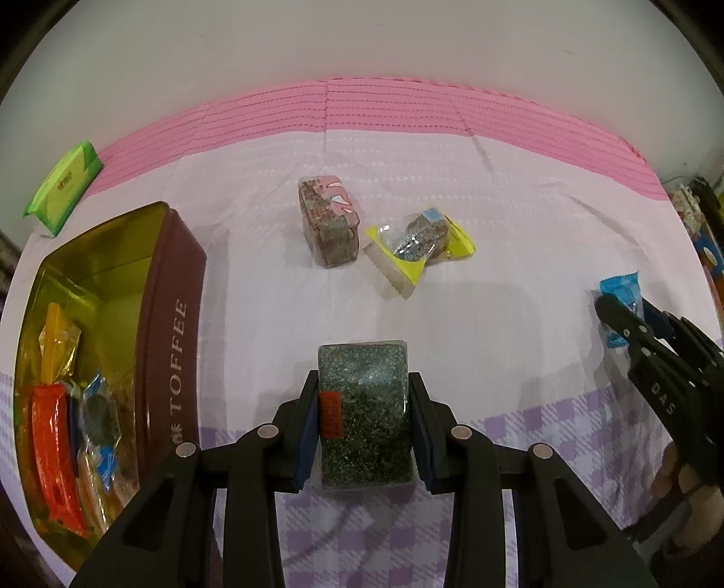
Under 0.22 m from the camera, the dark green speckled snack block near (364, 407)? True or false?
True.
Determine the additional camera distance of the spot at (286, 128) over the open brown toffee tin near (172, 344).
Around 0.110 m.
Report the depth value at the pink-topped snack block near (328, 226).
Around 0.135 m.
